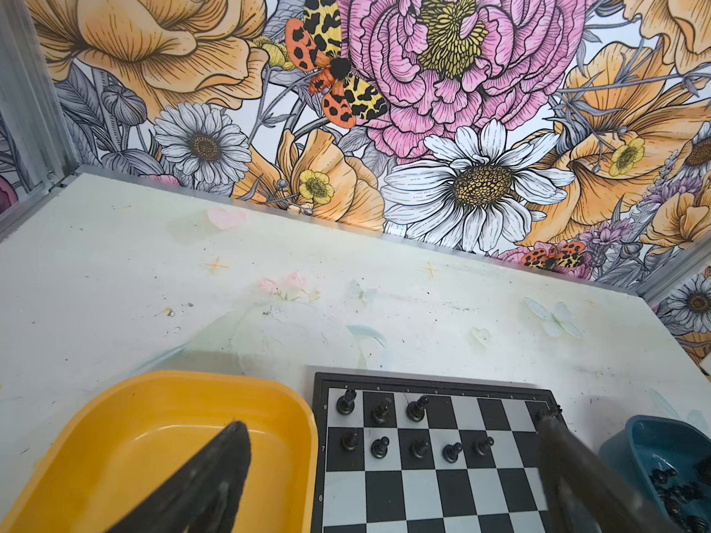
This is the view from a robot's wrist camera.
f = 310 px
<question>Identify whether the yellow tray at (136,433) is left or right of the gripper in the image.</question>
<answer>left</answer>
<question>How far forward along the tool axis does the yellow tray sit relative to the gripper's fingertips (inches)?</question>
<answer>4.2 in</answer>
<question>Work out how far the board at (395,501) is from the camera's viewpoint. Report lengths in inches.</question>
<answer>10.8 in</answer>
